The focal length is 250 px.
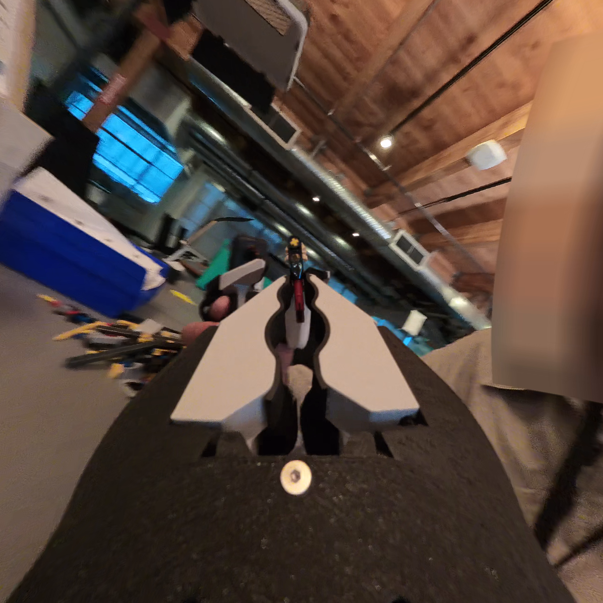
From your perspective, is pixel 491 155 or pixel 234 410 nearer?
pixel 234 410

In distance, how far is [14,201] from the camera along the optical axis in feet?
1.141

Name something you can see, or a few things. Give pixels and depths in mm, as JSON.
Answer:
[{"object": "small black-and-red assembly", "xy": [294, 261], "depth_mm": 142}]

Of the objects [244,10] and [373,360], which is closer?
[373,360]

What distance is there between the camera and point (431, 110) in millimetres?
2656

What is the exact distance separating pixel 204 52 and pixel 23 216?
622mm

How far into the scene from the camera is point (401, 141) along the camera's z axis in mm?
3193

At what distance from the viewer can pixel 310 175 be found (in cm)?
363.7

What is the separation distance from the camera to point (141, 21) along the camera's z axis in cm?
328.7

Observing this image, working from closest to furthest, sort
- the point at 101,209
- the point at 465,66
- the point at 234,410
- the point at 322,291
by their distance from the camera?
the point at 234,410 → the point at 322,291 → the point at 465,66 → the point at 101,209

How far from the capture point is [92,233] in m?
0.518

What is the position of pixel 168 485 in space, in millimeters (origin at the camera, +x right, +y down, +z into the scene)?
(-25, 35, 48)

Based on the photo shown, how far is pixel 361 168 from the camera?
4073mm

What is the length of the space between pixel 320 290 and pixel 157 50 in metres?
5.152

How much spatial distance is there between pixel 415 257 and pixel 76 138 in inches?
161.51

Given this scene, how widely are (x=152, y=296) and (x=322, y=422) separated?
48.0cm

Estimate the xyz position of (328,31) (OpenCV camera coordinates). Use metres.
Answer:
(0.276, -2.771, 2.597)

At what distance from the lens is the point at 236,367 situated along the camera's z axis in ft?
0.256
